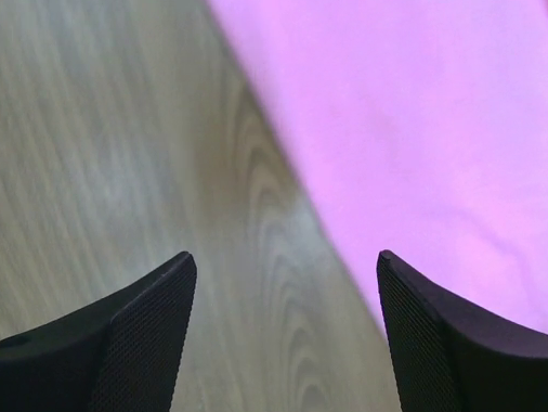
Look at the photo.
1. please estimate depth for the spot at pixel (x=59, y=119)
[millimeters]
203 millimeters
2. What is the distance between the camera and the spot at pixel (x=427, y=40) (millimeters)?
212 millimeters
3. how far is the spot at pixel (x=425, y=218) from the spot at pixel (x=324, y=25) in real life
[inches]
4.6 inches
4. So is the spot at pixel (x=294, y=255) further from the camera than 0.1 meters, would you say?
Yes
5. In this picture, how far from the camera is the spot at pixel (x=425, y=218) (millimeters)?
238 millimeters
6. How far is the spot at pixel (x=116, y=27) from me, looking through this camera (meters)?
0.196 meters
